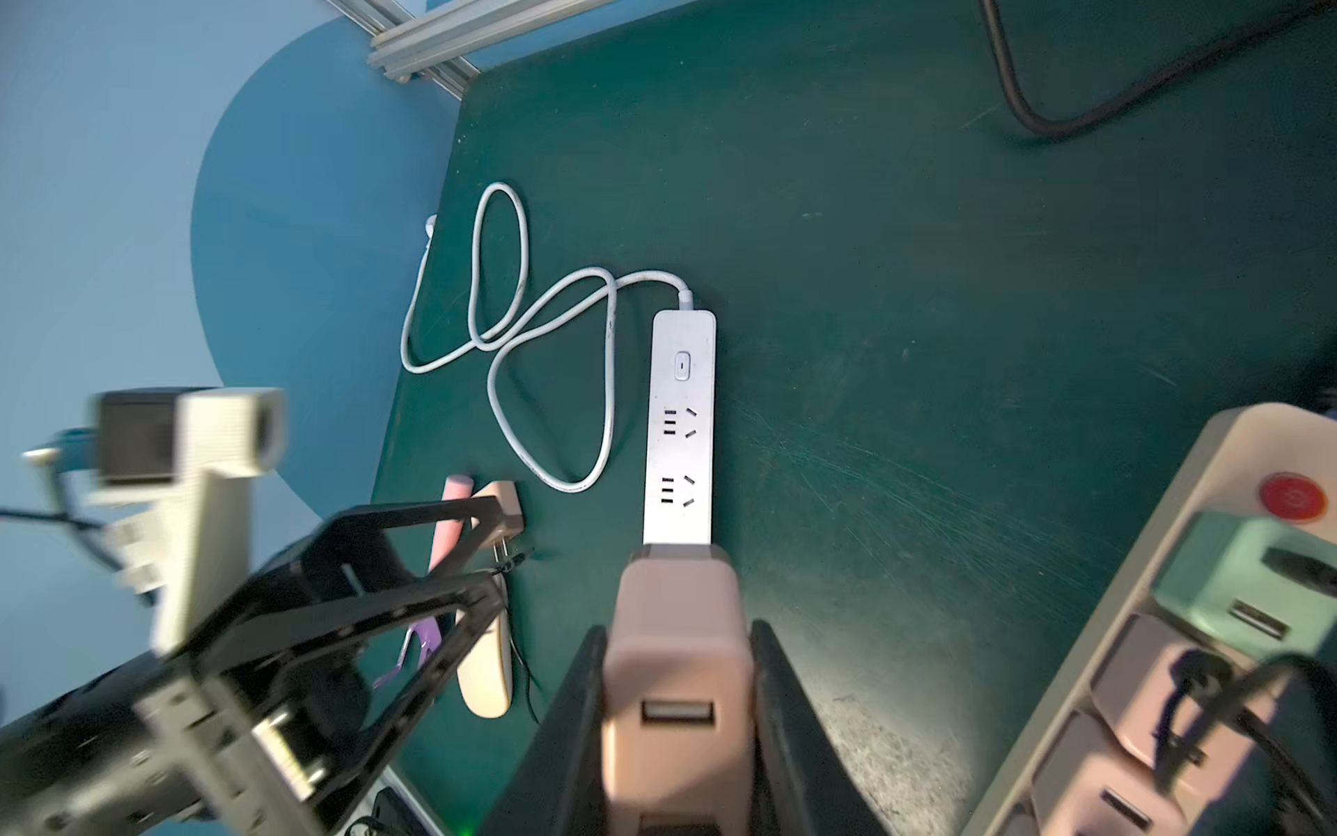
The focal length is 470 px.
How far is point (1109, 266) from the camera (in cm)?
23.7
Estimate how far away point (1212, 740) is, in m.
0.15
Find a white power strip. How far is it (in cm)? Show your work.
Location: (679, 448)
Edge pixels: (649, 426), (713, 427)
Span in the image = √((713 − 649)² + (427 − 426)²) = 64 px
True span ≈ 4.5 cm
Distance from the camera = focal length × true span / span in the image = 470 × 4.5 / 64 = 33.0 cm
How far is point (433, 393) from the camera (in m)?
0.53
